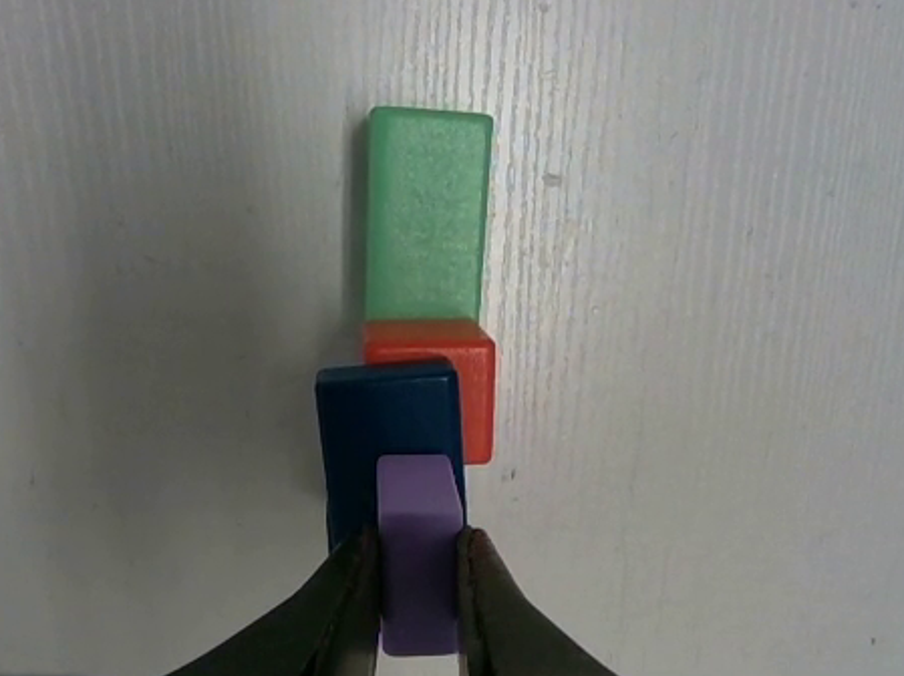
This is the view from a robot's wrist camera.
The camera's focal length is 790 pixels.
### Where does the red block at 462,343 sit laterally compared with the fingertips, in metres? Leave out the unit. Count right as positive.
0.007

### How far to go forward till I'm level with the green block at 429,157, in metres? Leave out the unit.
0.096

### how far do the fingers have to go forward to get to the dark blue block at 377,409
Measure in metres. Leave out the unit.
0.030

### How far is the purple block at 421,510 from me, looking through this camera, in metres? Leave out the unit.
0.140

### how far ahead of the gripper tips is the red block at 462,343 along its axis
Measure in metres. Leave out the unit.
0.052

